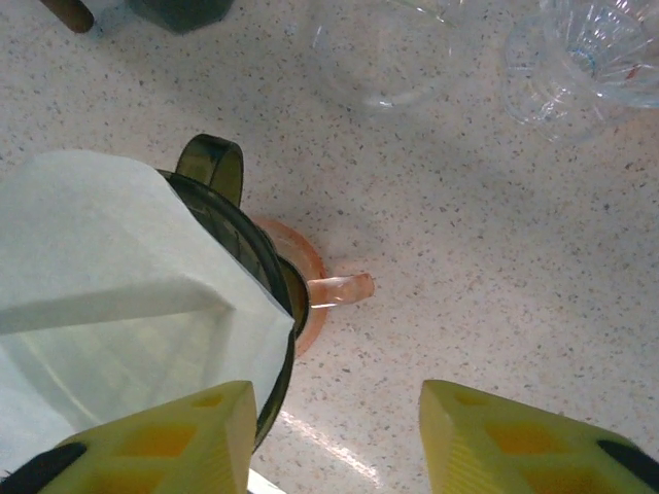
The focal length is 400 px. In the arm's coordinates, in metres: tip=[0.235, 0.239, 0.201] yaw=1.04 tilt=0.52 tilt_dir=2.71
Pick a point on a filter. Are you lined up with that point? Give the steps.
Filter: pixel (103, 269)
Going straight down, the gripper lands at: (350, 316)
Error right in the picture ≈ -0.076 m
Error up in the picture ≈ 0.031 m
Picture right, in the arm's axes = (cos(yaw), sin(yaw)) = (cos(1.04), sin(1.04)) = (0.506, 0.862)
Picture up, in the arm's axes = (-sin(yaw), cos(yaw)) = (-0.862, 0.506)
Move = error right × picture right + error up × picture up = -0.076 × (0.506, 0.862) + 0.031 × (-0.862, 0.506) = (-0.065, -0.050) m
Goal = tip + move = (0.235, 0.239) + (-0.065, -0.050) = (0.170, 0.189) m
Distance to move = √((-0.065)² + (-0.050)²) = 0.082 m
Lined up (within 0.02 m)? 0.082 ≥ 0.02, so no
